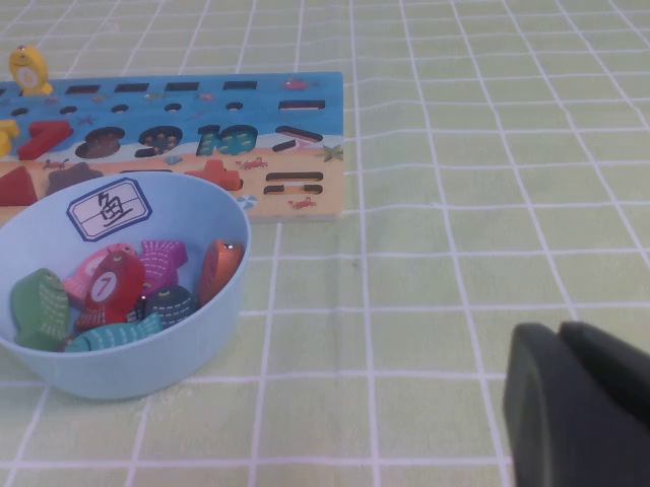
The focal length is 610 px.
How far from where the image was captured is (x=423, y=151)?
42.0 centimetres

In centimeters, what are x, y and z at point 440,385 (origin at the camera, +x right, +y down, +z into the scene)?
(5.5, 6.0, 27.3)

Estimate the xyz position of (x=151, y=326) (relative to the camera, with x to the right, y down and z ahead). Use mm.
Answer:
(-77, 35, 287)

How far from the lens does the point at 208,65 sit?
546 millimetres

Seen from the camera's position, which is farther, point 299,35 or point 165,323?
point 299,35

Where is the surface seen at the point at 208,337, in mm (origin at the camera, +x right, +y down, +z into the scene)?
(-49, 40, 279)

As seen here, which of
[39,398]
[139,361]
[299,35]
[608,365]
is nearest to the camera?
[608,365]

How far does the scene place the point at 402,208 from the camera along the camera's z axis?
0.373m

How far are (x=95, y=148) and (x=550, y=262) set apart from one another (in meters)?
0.315

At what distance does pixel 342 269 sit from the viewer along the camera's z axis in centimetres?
33.9

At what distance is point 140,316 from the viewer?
304 mm

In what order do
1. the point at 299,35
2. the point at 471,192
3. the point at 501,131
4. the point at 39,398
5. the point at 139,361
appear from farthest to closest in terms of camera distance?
the point at 299,35 → the point at 501,131 → the point at 471,192 → the point at 39,398 → the point at 139,361

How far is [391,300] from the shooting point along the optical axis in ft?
1.039

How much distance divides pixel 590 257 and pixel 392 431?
152 millimetres

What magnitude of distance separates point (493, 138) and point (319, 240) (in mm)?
153

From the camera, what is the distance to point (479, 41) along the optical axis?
0.543m

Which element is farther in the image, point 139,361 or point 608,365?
point 139,361

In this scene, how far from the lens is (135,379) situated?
0.884ft

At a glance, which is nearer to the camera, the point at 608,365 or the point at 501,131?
the point at 608,365

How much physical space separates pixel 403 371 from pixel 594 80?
31.9 centimetres

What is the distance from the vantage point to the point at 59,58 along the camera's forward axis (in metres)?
0.584

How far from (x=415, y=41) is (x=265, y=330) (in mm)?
350

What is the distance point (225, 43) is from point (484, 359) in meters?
0.418
